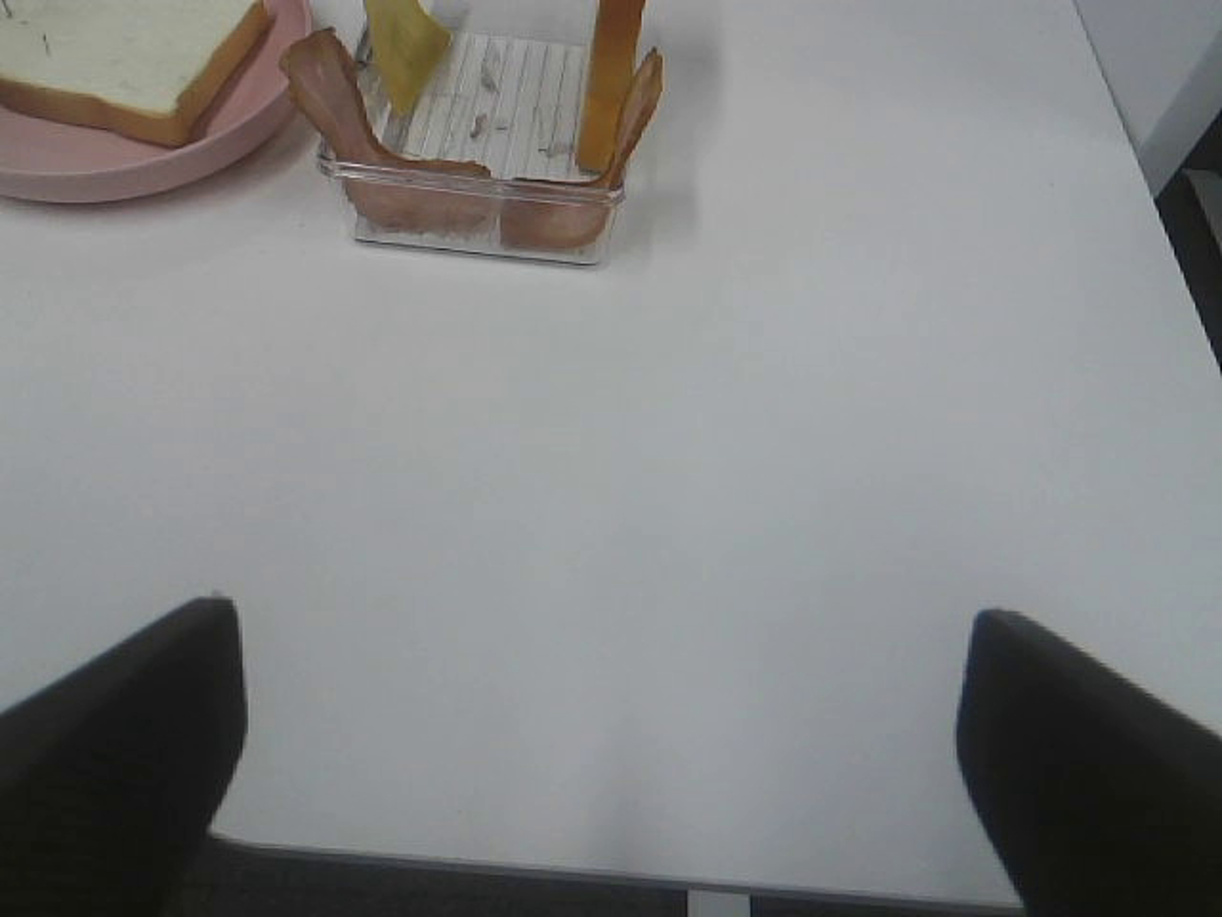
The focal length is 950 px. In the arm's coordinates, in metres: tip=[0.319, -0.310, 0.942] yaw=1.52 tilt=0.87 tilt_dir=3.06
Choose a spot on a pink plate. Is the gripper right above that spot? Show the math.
Pink plate: at (52, 161)
Going straight down, the gripper lands at: (574, 840)
Gap right in the picture ≈ -0.244 m
Gap up in the picture ≈ 0.293 m
Picture right, in the arm's axes = (cos(yaw), sin(yaw)) = (cos(1.52), sin(1.52)) = (0.051, 0.999)
Picture up, in the arm's axes = (-sin(yaw), cos(yaw)) = (-0.999, 0.051)
Move = gap right × picture right + gap up × picture up = -0.244 × (0.051, 0.999) + 0.293 × (-0.999, 0.051) = (-0.305, -0.229) m
Goal = tip + move = (0.319, -0.310) + (-0.305, -0.229) = (0.014, -0.539) m
Distance to move = √((-0.305)² + (-0.229)²) = 0.381 m
Lined up (within 0.02 m)? 0.381 ≥ 0.02, so no
